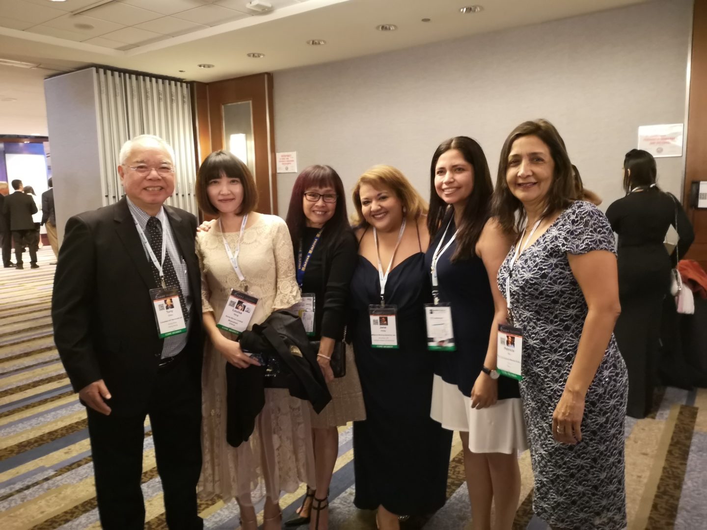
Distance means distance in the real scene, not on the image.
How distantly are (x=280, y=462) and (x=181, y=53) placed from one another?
4818 millimetres

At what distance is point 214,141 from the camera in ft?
23.5

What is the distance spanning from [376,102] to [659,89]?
9.04 ft

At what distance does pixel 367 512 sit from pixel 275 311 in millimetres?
1120

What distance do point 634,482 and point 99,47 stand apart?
19.7 feet

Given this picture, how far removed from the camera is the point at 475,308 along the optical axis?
181cm

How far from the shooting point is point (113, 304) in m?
1.73

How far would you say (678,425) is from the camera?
10.5 ft

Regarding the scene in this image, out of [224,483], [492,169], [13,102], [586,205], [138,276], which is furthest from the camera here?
[13,102]

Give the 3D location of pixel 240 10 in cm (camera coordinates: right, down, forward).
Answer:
(-96, -215, 437)

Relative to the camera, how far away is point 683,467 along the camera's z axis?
2.70 m

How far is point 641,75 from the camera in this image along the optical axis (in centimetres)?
431

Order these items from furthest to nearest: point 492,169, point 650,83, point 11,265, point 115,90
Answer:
point 11,265 → point 115,90 → point 492,169 → point 650,83

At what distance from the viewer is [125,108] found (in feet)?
21.2

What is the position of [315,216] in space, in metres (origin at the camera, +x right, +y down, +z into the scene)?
(-0.16, -0.20, 2.13)

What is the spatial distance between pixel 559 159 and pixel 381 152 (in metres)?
4.39

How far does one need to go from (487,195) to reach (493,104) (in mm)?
3552

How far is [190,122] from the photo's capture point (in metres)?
7.13

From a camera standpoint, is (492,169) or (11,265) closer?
(492,169)

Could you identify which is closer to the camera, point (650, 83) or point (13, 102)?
point (650, 83)

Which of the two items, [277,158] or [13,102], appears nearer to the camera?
[277,158]

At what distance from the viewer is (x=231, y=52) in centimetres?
548

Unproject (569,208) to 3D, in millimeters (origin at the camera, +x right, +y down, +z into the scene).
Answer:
(625, -163, 1495)
